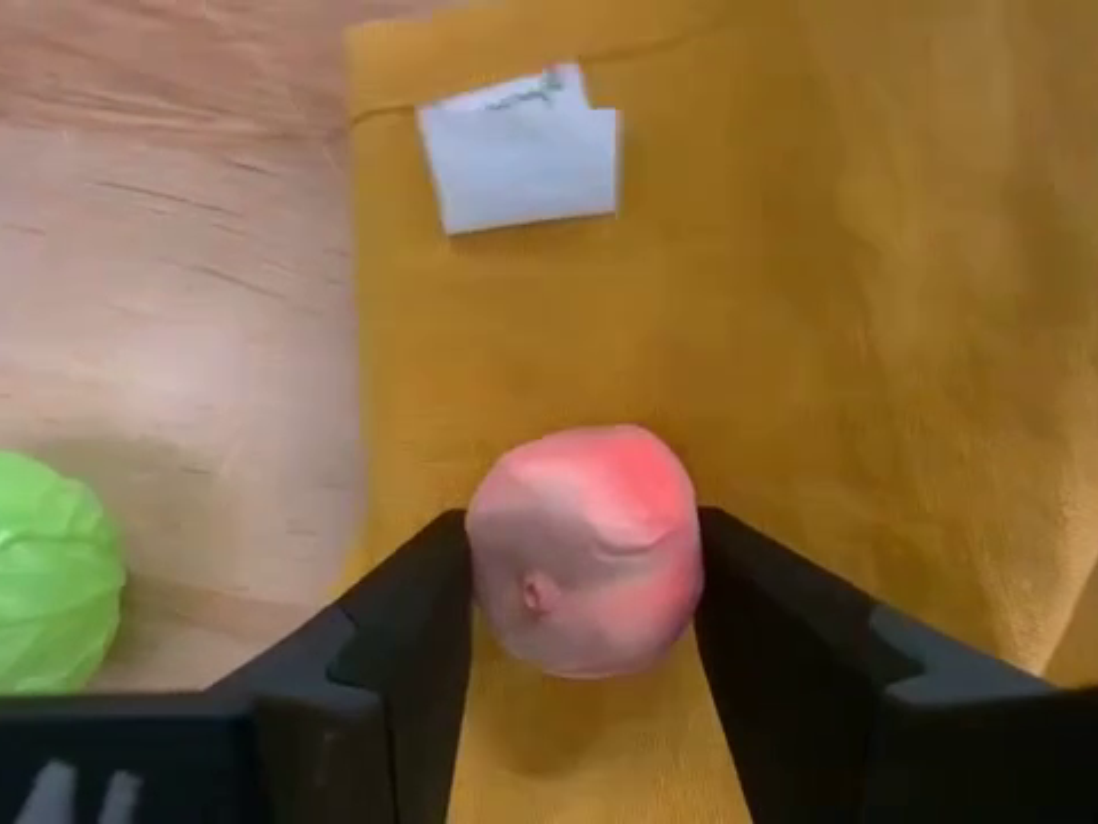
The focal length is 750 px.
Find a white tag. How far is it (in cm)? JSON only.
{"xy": [518, 138], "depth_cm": 10.6}
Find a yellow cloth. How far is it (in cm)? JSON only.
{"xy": [888, 298], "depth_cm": 9.4}
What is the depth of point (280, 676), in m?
0.06
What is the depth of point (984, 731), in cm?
4.6
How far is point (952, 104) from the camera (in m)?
0.09
